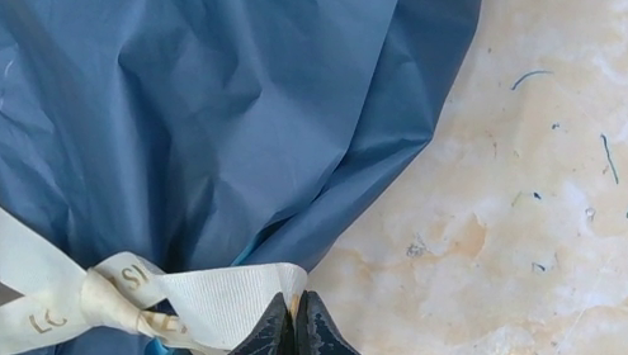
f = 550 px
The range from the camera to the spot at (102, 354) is 22.1 cm.
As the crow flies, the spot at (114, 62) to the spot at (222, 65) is 3.8 cm.
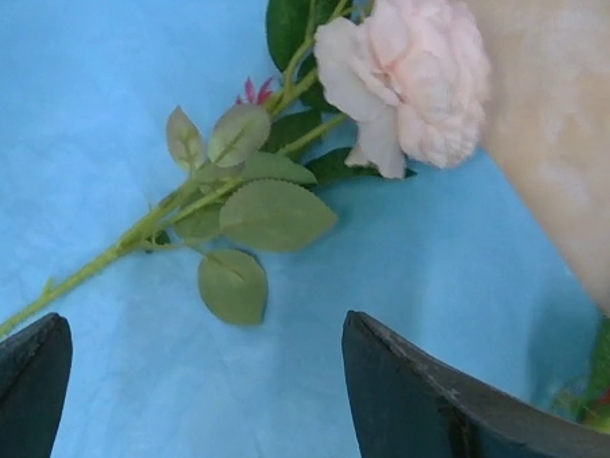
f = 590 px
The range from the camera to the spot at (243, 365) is 26.8 cm.
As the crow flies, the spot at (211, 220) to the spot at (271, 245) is 3.1 cm.
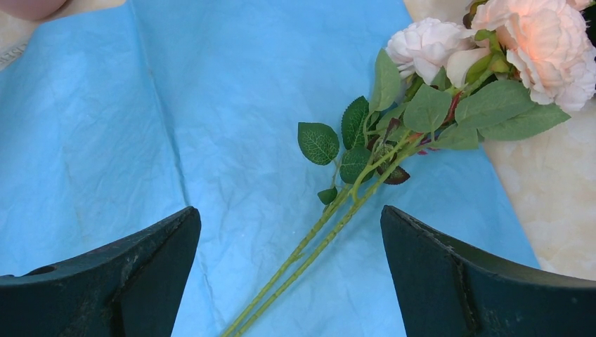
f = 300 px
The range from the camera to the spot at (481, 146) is 25.2 cm.
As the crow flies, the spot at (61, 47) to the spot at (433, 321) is 48.8 cm.
